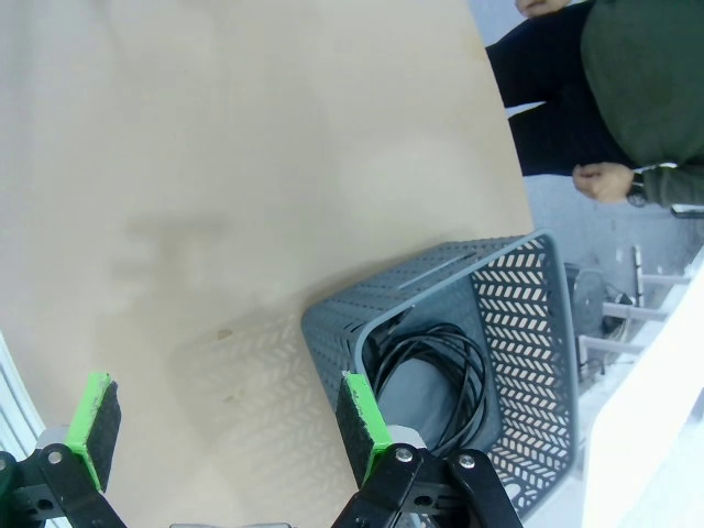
Input: How far into the scene is the surface at (232, 317), counting from the camera? Use a full sentence.
Output: From the lens, the surface at (232, 317) is about 33.9 cm away.
Input: Please report the distance between the lens and the surface at (285, 222). Use a full sentence.
Output: The camera is separated from the surface at (285, 222) by 33.9 cm.
Input: The surface at (453, 106) is how far from the camera? Use a full sentence.
Output: The range from the camera to the surface at (453, 106) is 34.0 cm.
Input: How far back from the lens is the surface at (245, 210)? Use a full sentence.
Output: The surface at (245, 210) sits 33.9 cm from the camera.
Input: How far into the scene is the surface at (228, 171), counting from the camera? Use a full sentence.
Output: Seen from the camera, the surface at (228, 171) lies at a depth of 33.8 cm.
Input: Depth to the surface at (256, 168), please. Use a full sentence.
Output: The range from the camera to the surface at (256, 168) is 33.8 cm.
